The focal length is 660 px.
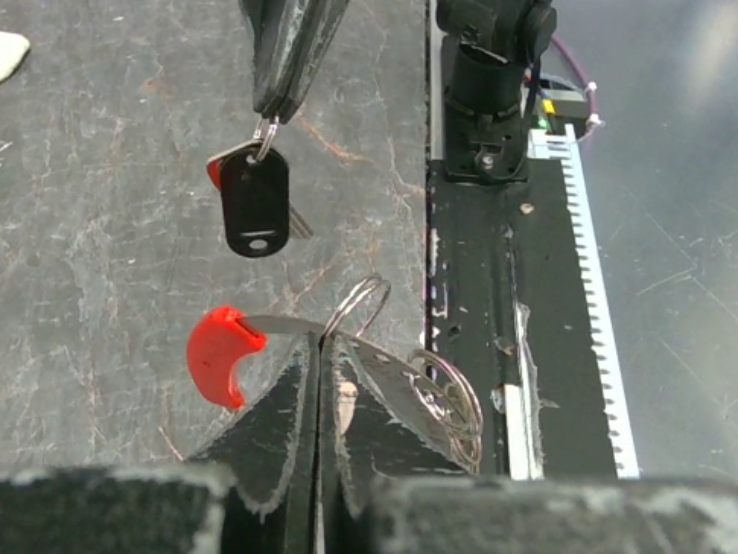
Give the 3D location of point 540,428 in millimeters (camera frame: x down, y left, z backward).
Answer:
(97, -109, -429)

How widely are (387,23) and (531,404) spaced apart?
44.2 cm

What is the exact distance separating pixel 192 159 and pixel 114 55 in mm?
178

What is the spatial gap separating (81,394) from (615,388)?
0.356 metres

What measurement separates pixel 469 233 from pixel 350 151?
131mm

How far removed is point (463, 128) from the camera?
58.0 cm

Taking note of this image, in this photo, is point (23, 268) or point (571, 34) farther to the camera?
point (571, 34)

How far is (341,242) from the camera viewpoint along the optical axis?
1.687ft

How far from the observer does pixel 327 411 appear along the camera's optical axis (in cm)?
9.9

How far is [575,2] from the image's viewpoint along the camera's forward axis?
28.50 inches

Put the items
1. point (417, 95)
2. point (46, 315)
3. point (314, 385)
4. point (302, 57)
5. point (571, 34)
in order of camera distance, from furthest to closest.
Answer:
point (571, 34) > point (417, 95) > point (46, 315) > point (302, 57) > point (314, 385)

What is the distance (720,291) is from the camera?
50.2 cm

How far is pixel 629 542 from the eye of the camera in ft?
0.106

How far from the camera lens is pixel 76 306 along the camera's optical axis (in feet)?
1.533

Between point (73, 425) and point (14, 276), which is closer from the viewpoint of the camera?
point (73, 425)

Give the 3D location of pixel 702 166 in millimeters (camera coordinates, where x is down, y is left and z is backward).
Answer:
(-95, -286, -580)

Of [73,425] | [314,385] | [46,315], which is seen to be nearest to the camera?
[314,385]

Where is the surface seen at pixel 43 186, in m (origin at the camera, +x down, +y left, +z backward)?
(-0.076, 0.274, -0.534)

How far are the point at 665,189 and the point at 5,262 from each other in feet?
1.756

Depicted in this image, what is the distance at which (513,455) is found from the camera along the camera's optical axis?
420 millimetres

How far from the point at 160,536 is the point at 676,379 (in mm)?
481

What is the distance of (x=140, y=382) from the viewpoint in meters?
0.436

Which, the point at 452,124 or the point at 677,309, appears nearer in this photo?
the point at 677,309
